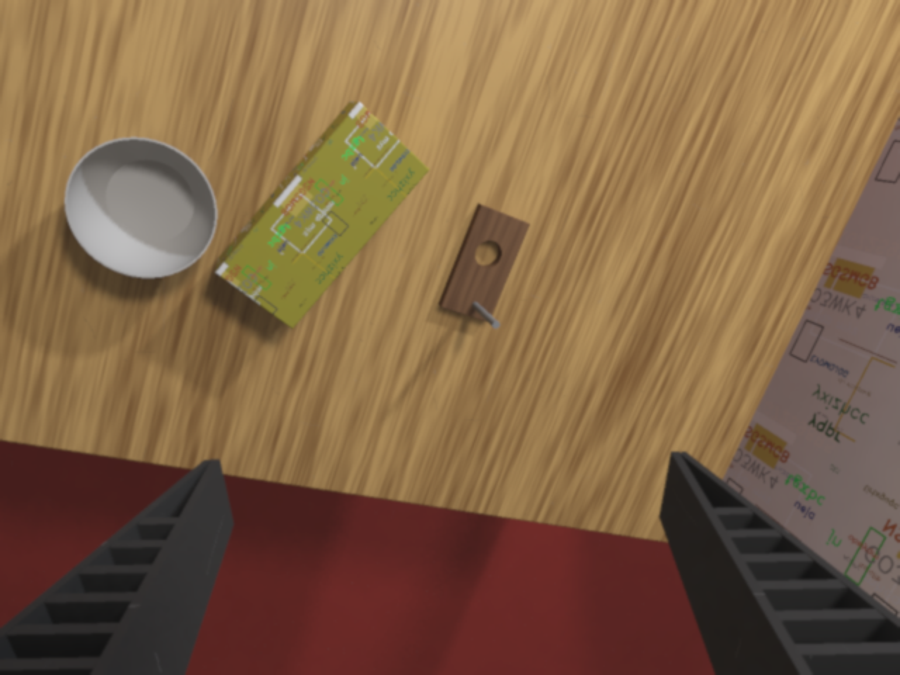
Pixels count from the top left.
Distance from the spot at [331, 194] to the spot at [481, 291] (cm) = 15
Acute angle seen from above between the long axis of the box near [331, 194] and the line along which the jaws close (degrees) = 46
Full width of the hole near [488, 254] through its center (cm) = 2
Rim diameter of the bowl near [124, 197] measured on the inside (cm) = 8
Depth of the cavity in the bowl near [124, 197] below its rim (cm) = 3
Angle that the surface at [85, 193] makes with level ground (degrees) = 64
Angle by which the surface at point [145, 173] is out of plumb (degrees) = 90
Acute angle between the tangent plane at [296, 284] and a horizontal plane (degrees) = 0
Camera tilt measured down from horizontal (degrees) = 65
